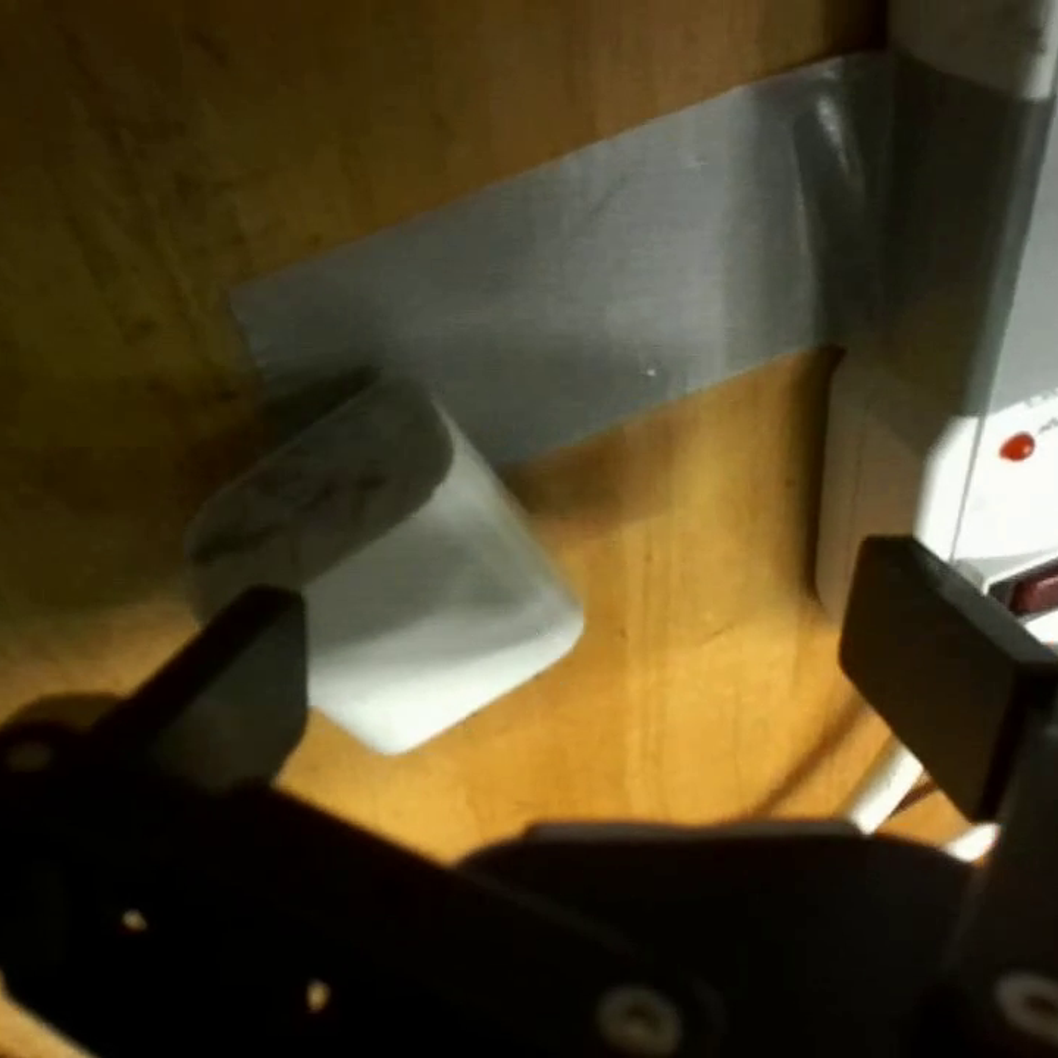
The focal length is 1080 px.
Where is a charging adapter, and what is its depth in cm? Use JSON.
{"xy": [447, 616], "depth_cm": 14.9}
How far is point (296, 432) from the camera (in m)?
0.158
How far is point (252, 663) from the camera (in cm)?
12.7
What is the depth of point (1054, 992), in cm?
6.8
